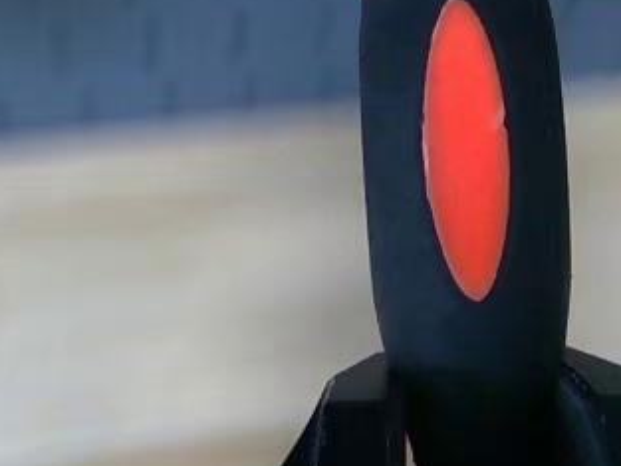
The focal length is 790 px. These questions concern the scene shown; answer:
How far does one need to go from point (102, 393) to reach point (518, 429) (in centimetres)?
14.7

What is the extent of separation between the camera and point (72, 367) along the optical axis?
21.1cm

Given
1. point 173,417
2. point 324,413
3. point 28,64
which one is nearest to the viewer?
point 324,413

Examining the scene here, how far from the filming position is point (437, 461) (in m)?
0.087

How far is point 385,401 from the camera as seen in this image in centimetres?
8.1

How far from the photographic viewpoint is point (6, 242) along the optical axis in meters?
0.231

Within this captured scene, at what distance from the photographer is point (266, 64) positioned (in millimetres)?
255

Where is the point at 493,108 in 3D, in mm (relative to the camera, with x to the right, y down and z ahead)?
(20, -14, 86)

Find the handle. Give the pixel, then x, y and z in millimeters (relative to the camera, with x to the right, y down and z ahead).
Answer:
[465,225], at (17, -1, 85)

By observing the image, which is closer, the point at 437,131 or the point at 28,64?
the point at 437,131

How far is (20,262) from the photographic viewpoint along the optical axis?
228 millimetres

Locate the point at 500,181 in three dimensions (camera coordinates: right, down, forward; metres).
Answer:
(0.021, -0.006, 0.085)

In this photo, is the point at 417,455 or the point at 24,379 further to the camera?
the point at 24,379

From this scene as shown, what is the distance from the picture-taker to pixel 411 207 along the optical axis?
0.087m

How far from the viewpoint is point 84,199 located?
0.236m

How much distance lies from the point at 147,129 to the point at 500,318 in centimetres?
18.1

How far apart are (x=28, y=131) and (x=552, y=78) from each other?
195mm
